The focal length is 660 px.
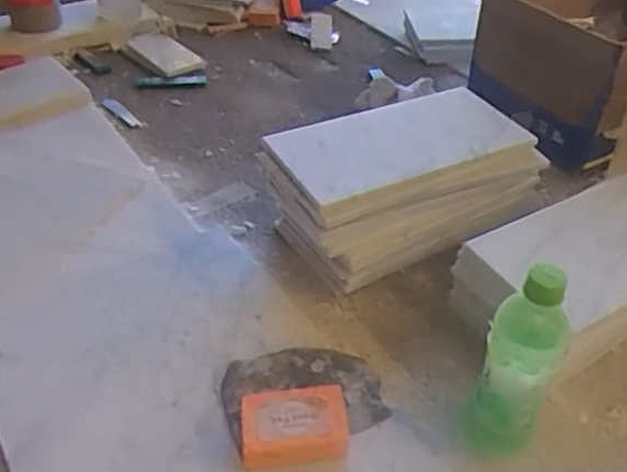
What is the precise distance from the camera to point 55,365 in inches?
27.14

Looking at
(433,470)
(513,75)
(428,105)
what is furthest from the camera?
(513,75)

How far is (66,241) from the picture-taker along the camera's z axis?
0.839 m

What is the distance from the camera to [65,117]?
3.459ft

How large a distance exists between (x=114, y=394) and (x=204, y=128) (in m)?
0.491

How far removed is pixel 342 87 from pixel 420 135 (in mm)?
344

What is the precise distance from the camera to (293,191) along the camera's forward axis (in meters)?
0.739

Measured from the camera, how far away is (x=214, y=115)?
1.075m

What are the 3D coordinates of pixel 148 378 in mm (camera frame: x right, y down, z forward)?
(-162, 140, 675)

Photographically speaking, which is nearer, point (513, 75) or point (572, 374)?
point (572, 374)

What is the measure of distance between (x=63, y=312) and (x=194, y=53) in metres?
0.656

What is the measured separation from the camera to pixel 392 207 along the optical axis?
2.376ft

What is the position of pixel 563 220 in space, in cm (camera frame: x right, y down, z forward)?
(27.4, -1.7, 71.1)

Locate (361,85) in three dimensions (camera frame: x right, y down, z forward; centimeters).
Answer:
(7.9, -24.6, 107.7)

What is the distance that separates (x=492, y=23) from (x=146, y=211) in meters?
0.569

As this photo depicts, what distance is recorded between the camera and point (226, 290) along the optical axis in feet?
2.473

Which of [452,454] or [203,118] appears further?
[203,118]

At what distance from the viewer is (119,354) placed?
0.702 metres

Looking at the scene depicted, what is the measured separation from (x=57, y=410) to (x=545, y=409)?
0.471 meters

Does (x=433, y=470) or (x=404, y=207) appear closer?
(x=433, y=470)

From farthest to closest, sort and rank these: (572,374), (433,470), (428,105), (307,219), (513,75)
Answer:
(513,75)
(428,105)
(307,219)
(572,374)
(433,470)

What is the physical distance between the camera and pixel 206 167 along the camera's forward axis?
976 millimetres

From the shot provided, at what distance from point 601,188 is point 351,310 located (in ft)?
1.082
